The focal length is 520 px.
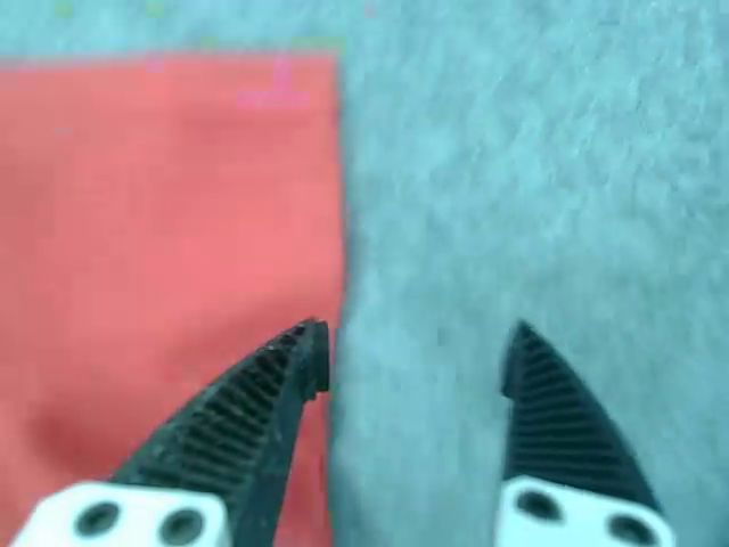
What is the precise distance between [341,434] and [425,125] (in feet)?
0.34

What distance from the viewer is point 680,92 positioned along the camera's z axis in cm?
15.8

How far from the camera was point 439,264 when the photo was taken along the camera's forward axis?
0.17 metres

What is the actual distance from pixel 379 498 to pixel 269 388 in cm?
9.7

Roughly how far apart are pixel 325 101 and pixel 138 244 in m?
0.07

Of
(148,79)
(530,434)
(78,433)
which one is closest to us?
(530,434)

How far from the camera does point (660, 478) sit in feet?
0.60

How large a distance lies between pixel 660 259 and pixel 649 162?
0.103 feet

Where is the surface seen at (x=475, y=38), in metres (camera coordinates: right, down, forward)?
(0.035, -0.067, 0.153)

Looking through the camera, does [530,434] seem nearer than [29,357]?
Yes

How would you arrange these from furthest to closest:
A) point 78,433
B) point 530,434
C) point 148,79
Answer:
point 78,433
point 148,79
point 530,434

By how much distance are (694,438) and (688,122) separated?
0.354ft

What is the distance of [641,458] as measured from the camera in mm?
183

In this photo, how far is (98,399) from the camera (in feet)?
0.56

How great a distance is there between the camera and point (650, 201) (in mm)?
165

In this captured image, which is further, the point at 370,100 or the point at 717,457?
the point at 717,457

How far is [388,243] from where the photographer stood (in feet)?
0.54

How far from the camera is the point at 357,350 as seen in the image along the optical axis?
0.17 meters

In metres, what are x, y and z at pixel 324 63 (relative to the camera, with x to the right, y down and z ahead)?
(-0.010, -0.060, 0.152)

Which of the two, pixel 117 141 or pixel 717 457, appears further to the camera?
pixel 717 457

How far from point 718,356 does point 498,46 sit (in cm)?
12.7

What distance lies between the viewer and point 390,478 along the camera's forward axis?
180 mm

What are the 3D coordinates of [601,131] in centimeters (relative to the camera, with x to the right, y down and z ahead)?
(7.5, -4.2, 16.0)
